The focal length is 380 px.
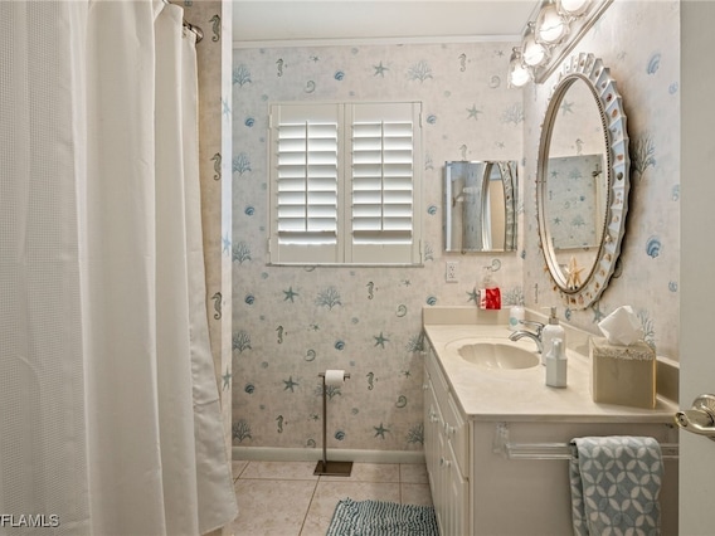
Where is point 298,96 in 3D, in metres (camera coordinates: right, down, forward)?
(-0.35, -1.05, 2.31)

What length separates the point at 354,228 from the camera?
2.26 m

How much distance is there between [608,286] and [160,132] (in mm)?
1642

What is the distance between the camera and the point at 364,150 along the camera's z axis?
7.36 ft

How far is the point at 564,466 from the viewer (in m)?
0.92

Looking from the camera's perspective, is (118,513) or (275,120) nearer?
(118,513)

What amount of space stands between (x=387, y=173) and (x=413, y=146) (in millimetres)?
225

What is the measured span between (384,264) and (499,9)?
1505 mm

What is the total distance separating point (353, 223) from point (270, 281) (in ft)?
2.05

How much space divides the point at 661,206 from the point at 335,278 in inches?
64.0

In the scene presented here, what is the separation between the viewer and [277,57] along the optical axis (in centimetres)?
232

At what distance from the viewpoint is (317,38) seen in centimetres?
227

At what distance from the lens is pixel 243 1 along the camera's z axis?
199cm

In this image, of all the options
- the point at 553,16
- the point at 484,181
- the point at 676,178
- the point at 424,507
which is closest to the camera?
the point at 676,178

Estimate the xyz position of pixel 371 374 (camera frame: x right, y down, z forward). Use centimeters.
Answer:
(9, 65, 229)

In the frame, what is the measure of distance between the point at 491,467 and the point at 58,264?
1129mm

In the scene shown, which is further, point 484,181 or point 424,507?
point 484,181

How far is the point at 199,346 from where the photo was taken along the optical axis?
4.57ft

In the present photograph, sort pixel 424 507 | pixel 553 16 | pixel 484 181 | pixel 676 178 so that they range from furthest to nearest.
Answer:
pixel 484 181 > pixel 424 507 > pixel 553 16 > pixel 676 178

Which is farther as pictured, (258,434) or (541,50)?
(258,434)

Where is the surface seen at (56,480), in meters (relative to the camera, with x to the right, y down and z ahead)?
(-0.66, 0.46, 0.86)

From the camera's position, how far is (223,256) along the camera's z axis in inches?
58.7

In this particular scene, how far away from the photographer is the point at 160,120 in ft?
4.12
